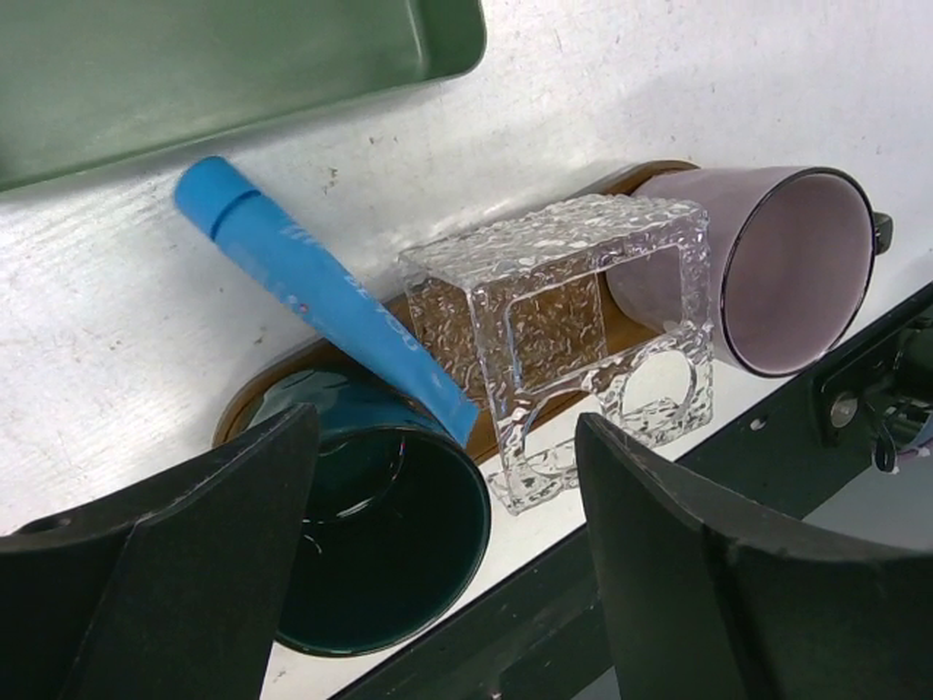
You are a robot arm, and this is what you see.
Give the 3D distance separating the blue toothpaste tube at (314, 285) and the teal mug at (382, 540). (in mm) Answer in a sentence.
The distance from the blue toothpaste tube at (314, 285) to the teal mug at (382, 540) is 117mm.

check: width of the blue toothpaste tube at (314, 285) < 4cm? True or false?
True

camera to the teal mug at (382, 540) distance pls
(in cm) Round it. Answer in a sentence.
The distance from the camera to the teal mug at (382, 540) is 26cm.

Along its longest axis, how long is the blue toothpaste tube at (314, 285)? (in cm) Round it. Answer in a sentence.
Physically, the blue toothpaste tube at (314, 285) is about 15cm in length.

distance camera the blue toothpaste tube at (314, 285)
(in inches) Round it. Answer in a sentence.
The blue toothpaste tube at (314, 285) lies at roughly 9in from the camera.

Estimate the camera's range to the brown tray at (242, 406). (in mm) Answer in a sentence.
The brown tray at (242, 406) is at a depth of 247mm.

